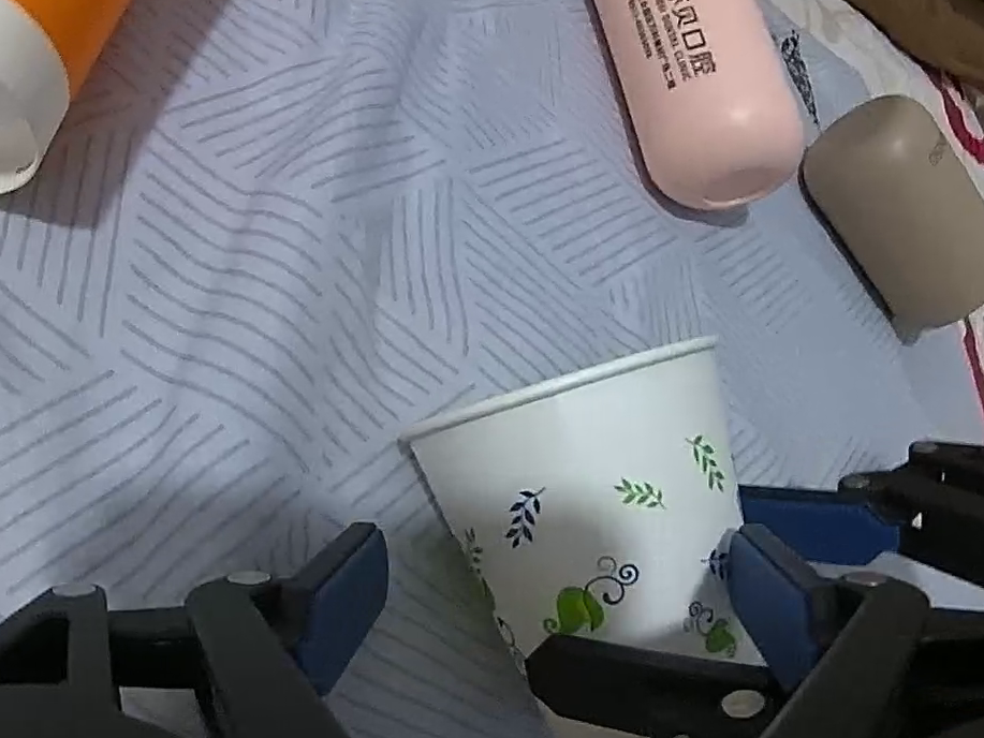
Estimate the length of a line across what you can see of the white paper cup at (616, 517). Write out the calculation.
Actual span: about 5.7 cm
Endpoints: (459, 543), (736, 499)
Apparent span = sqrt((736 - 459)^2 + (543 - 499)^2) = 280 px
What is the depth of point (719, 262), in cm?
30.2
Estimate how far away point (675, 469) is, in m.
0.150
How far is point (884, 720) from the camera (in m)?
0.069
